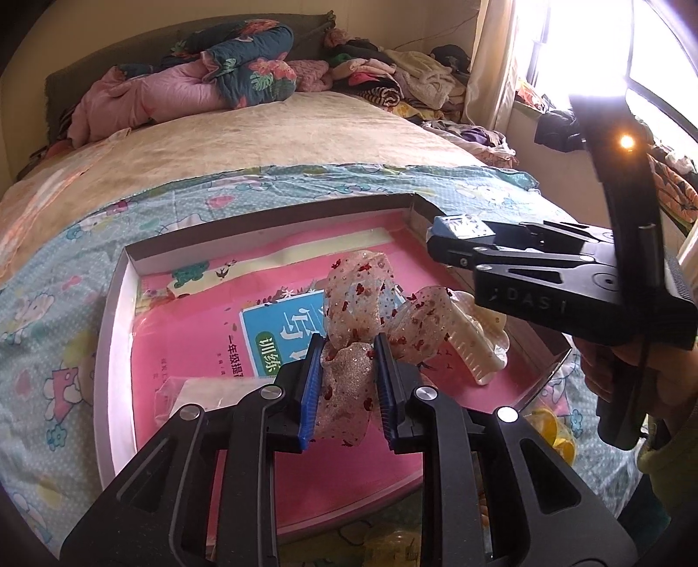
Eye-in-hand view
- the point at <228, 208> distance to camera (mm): 292
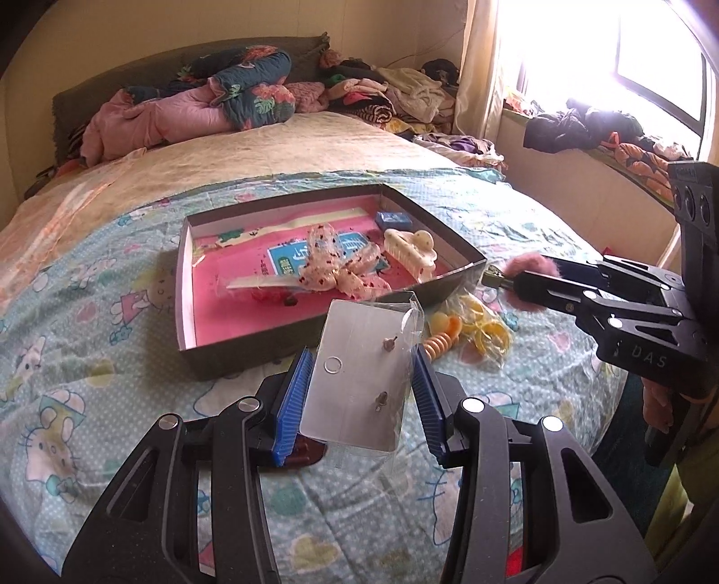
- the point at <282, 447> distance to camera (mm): 70
